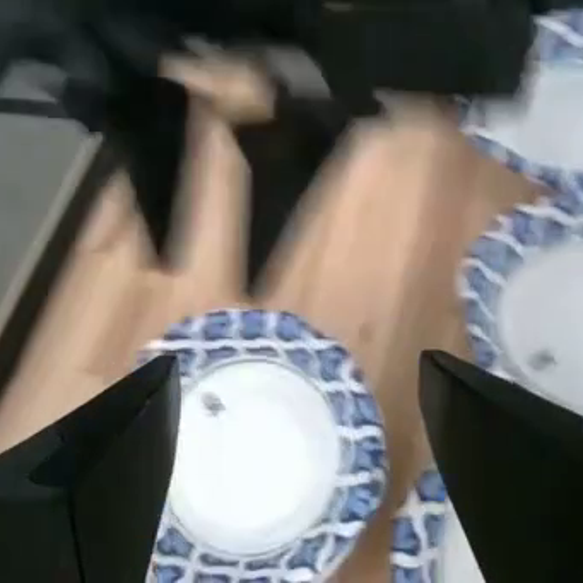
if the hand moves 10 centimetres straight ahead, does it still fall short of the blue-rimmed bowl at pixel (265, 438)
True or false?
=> True.
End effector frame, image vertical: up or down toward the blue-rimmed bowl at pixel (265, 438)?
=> Needs to go down.
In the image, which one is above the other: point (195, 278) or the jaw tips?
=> Point (195, 278) appears above the jaw tips in the image.
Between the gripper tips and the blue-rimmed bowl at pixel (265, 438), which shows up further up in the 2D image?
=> The gripper tips are further up in the 2D image.
